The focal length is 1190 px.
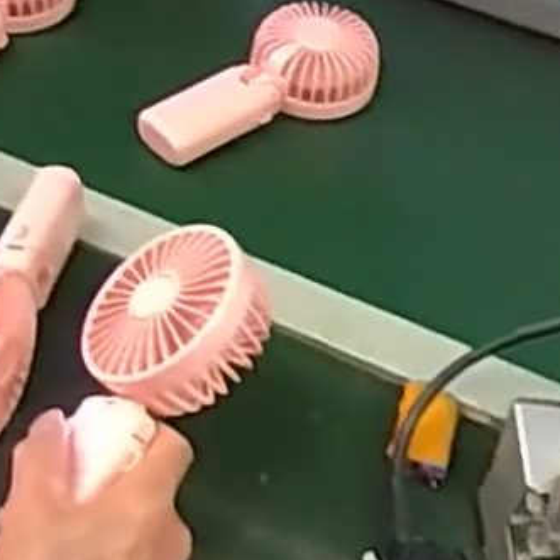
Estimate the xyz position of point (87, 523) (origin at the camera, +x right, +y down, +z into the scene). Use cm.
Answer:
(-7.8, 9.9, 49.2)

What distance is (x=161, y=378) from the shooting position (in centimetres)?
52.7

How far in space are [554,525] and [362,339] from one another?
0.606 feet

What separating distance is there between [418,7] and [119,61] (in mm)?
241

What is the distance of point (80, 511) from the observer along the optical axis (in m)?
0.495

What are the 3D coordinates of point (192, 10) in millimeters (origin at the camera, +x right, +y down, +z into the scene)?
(-69, -211, 926)

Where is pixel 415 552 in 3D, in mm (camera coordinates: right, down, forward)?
(63, 125, 559)

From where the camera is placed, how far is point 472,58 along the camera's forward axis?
936 mm

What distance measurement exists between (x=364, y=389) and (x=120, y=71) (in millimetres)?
380

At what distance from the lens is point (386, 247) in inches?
39.71

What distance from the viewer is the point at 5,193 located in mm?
717

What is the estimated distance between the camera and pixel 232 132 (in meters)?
0.775

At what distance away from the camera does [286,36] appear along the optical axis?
2.650 ft

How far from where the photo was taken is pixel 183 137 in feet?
2.474

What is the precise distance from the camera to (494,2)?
0.921 meters
